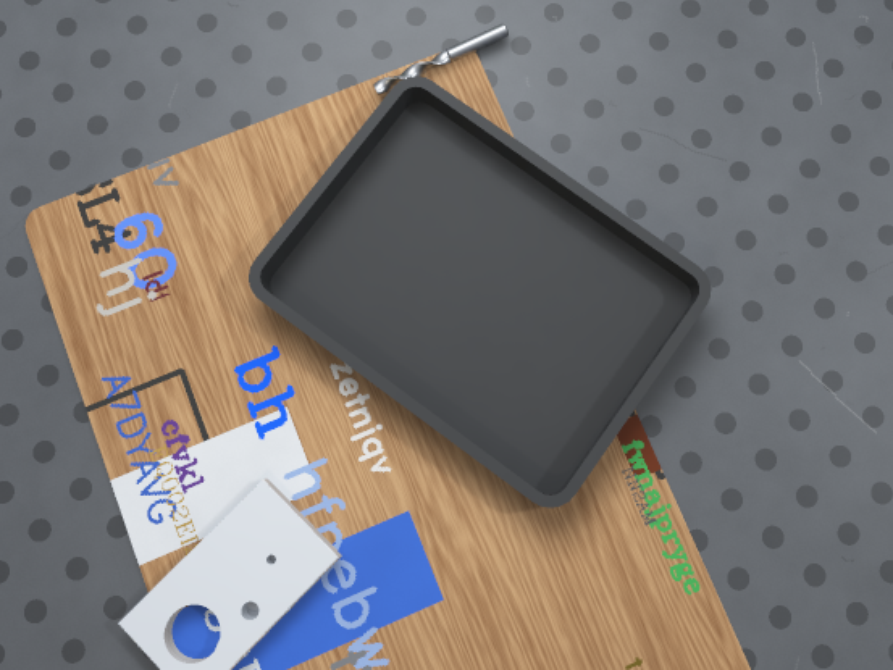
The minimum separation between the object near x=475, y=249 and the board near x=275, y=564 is 62 mm.
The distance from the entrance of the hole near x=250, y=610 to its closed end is 9 mm.
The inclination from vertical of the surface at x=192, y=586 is 90 deg.
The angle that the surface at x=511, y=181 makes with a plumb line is 90 deg.
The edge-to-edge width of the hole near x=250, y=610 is 8 mm.
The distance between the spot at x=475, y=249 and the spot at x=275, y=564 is 167 mm.
